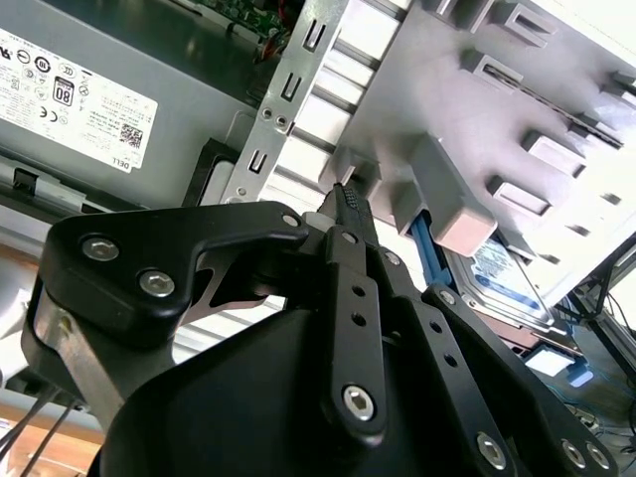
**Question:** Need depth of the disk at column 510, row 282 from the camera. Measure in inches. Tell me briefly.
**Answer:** In camera coordinates, the disk at column 510, row 282 has a depth of 11.7 inches.

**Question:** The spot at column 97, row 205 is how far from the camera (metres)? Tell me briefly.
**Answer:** The spot at column 97, row 205 lies at roughly 0.203 metres from the camera.

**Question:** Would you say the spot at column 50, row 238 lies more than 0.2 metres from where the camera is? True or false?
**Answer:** false

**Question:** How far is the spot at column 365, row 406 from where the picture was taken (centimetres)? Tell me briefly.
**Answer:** Measured from the camera, the spot at column 365, row 406 is 6.5 centimetres away.

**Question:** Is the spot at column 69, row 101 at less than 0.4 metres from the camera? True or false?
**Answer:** true

